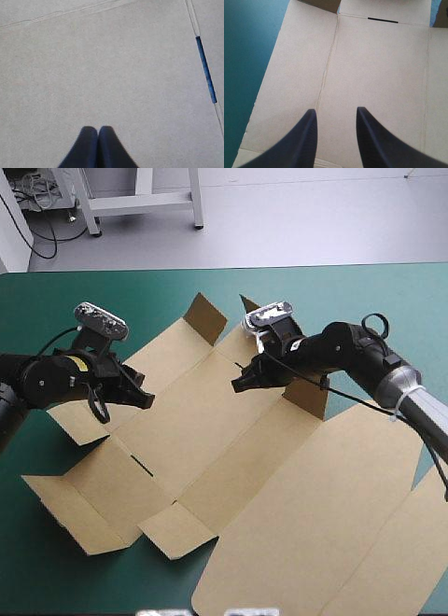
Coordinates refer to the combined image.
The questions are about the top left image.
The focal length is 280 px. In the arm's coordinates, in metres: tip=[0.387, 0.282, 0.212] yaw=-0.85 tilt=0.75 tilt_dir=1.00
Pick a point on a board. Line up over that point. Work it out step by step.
Board: pixel (72, 63)
Spot straight below the gripper: (132, 162)
Offset right in the picture ≈ -0.056 m
Offset up in the picture ≈ 0.093 m
Picture right, in the arm's axes = (cos(yaw), sin(yaw)) = (cos(-0.85), sin(-0.85)) = (0.660, -0.751)
Picture up, in the arm's axes = (-sin(yaw), cos(yaw)) = (0.751, 0.660)
Move = offset right × picture right + offset up × picture up = -0.056 × (0.660, -0.751) + 0.093 × (0.751, 0.660) = (0.033, 0.103) m
New position = tip + move = (0.387, 0.282) + (0.033, 0.103) = (0.420, 0.385) m
Length of the move = √(0.033² + 0.103²) = 0.108 m
Already lined up (within 0.02 m)? 0.108 ≥ 0.02, so no
